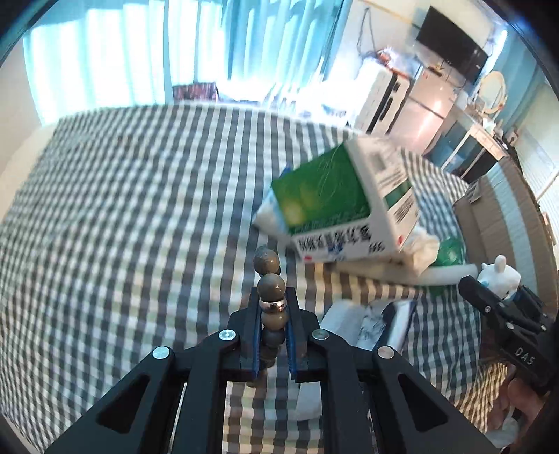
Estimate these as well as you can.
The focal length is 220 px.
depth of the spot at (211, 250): 20 cm
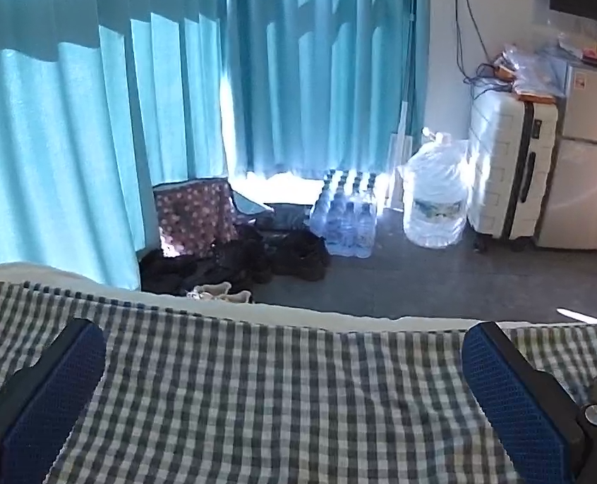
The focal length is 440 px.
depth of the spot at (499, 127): 145 cm
